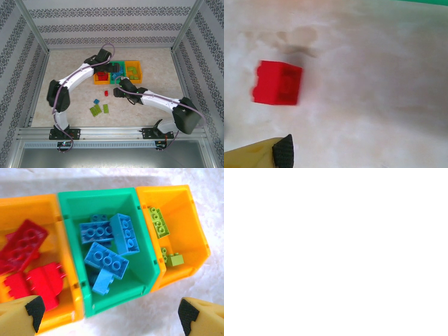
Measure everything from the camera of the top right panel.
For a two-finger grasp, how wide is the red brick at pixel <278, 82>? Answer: 3.4 cm
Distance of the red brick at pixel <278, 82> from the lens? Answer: 16.9 cm
